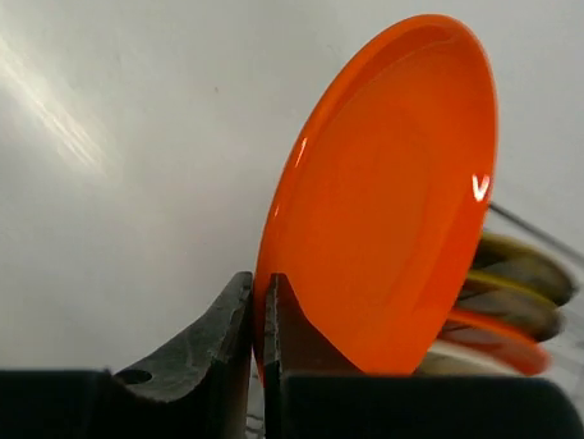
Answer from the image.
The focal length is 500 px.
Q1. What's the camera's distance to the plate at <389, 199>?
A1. About 20.0 centimetres.

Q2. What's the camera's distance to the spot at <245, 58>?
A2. About 40.5 centimetres.

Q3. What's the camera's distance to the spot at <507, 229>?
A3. About 53.5 centimetres.

